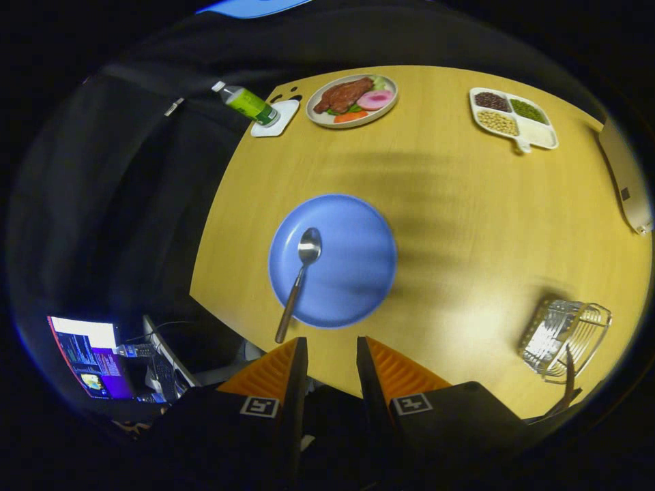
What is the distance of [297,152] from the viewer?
16.70 inches

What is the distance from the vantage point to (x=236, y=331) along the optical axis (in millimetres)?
408

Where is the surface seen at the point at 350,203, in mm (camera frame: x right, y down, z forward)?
(33, -69, 316)

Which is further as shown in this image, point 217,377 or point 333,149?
point 217,377

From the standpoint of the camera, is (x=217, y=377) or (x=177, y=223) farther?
(x=217, y=377)

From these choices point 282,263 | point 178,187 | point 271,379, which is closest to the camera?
point 271,379

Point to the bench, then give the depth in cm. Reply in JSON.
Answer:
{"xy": [477, 226], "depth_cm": 24.3}

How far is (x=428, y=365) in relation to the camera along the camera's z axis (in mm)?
237

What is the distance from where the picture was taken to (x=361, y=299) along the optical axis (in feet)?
0.947

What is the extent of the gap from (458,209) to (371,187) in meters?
0.136

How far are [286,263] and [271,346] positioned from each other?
7.16 inches

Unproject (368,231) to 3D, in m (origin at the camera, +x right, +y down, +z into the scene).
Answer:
(0.057, -0.022, 0.303)

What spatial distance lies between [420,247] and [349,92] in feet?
1.270

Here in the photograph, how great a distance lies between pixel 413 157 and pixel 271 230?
286 mm

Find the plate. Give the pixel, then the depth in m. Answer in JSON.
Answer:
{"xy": [354, 266], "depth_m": 0.307}

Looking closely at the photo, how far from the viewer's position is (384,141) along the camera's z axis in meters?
0.334

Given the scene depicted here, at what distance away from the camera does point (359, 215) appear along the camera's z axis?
31.1cm

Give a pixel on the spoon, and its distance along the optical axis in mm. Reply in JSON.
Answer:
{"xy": [298, 279], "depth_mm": 332}

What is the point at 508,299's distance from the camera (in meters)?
0.205

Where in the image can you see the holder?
(562,337)

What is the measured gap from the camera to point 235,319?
413 millimetres
